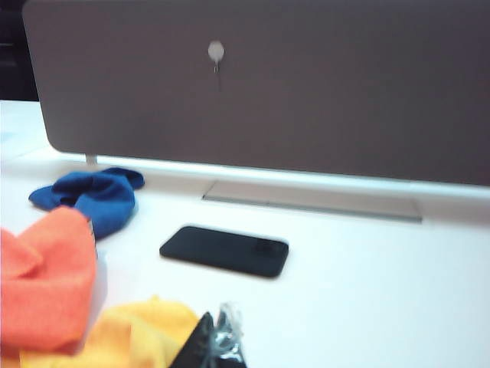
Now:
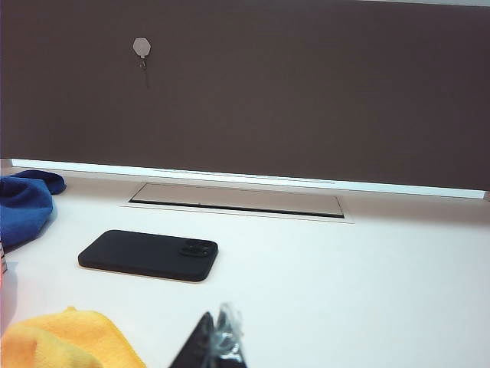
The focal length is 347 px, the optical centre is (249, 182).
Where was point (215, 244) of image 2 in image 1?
[286, 244]
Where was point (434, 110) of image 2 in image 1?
out of view
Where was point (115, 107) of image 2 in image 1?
[190, 108]
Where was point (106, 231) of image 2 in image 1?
[183, 227]
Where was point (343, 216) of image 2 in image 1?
[421, 220]
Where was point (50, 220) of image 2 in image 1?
[133, 214]
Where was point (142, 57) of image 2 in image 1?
[216, 62]
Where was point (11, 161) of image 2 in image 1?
[97, 157]
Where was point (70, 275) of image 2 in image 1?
[153, 266]
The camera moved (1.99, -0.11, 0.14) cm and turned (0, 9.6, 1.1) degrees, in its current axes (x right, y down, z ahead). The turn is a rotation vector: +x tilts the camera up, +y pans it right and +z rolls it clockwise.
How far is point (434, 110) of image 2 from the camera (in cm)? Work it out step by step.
Match in image 1: out of view, so can't triangulate
Depth by eye ≈ 64.0 cm
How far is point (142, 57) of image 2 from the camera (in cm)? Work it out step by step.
Match in image 1: (216, 62)
Lens distortion: small
Without the rotation = (216, 62) rotated by (0, -9.6, -1.1) degrees = (153, 59)
Shift in x = 153 − 142 = 11 px
Pixels from centre = 153 − 249 = -96 px
Depth = (focal length × move right − pixels from centre × move ahead) ÷ shift = (347 × 1.99 − (-96) × 0.14) ÷ 11 = (690.53 − (-13.44)) ÷ 11 = 703.97 ÷ 11 = 64.0 cm
